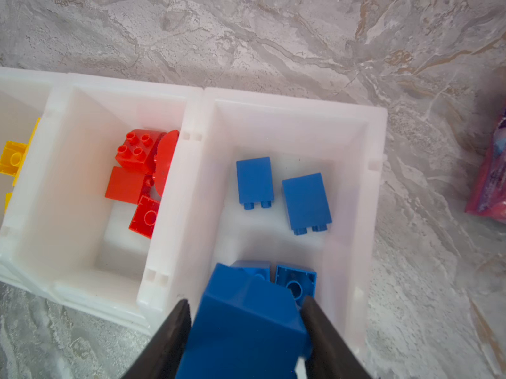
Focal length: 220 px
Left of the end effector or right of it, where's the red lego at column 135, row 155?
Left
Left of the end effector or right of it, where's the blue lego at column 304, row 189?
Right
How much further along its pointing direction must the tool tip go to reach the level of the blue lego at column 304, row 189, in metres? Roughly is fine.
0.09 metres
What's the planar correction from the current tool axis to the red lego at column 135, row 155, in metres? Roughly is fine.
Left 0.10 metres, up 0.02 metres
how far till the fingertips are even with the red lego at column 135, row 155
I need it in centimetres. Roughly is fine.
13 centimetres
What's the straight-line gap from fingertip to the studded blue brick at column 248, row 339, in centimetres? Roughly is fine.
2 centimetres
